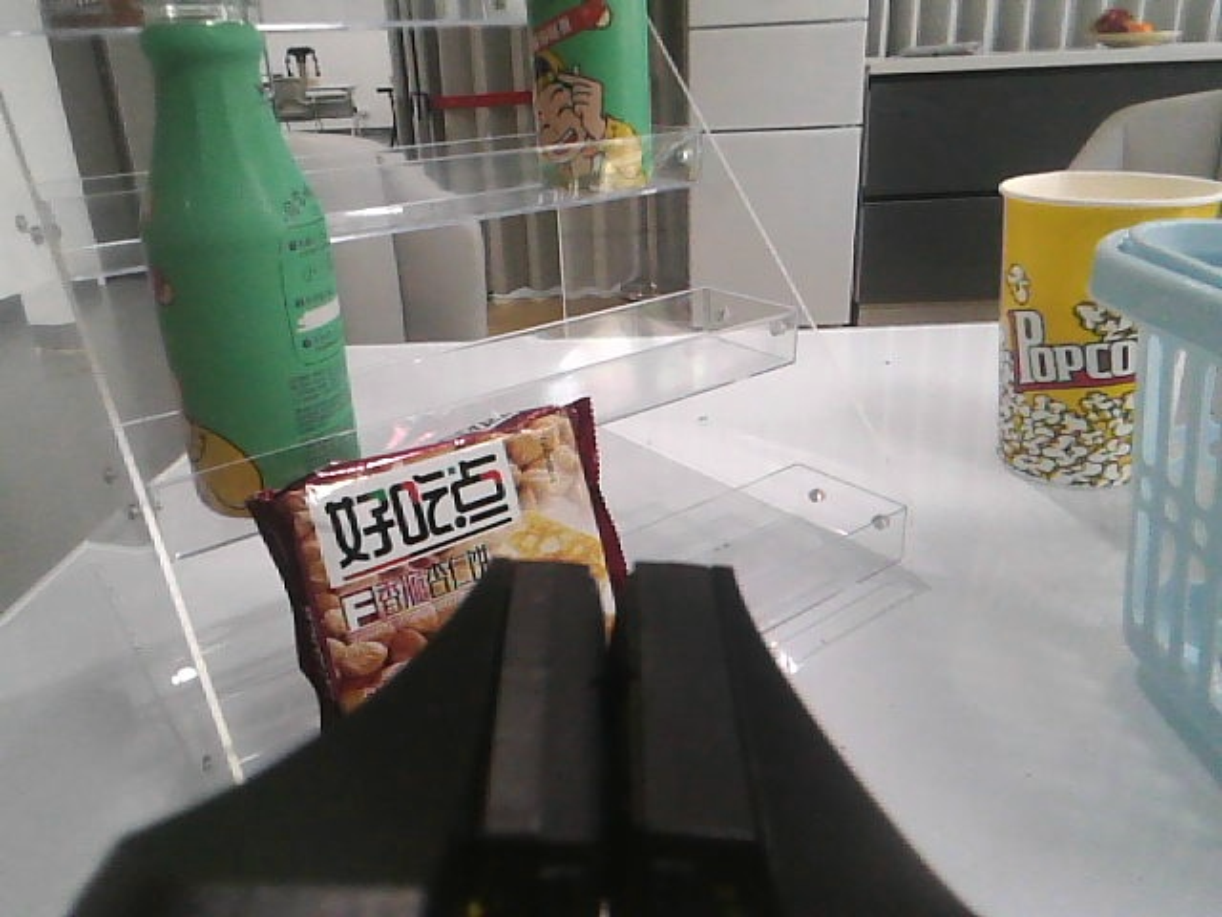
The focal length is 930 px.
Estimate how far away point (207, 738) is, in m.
0.400
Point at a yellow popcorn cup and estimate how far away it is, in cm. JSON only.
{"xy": [1091, 325], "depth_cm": 53.5}
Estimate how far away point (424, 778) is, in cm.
7.2
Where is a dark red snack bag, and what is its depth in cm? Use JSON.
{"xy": [442, 547], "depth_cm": 35.4}
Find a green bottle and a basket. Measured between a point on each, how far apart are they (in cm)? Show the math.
Green bottle: at (239, 249), depth: about 33.3 cm
Basket: at (1175, 478), depth: about 35.8 cm
Difference across the image: about 35.5 cm
Depth difference = 35.8 - 33.3 = 2.5 cm
Straight-line distance = sqrt(difference across the image^2 + depth difference^2) = sqrt(35.5^2 + 2.5^2) = 35.6 cm
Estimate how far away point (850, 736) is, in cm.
38.5
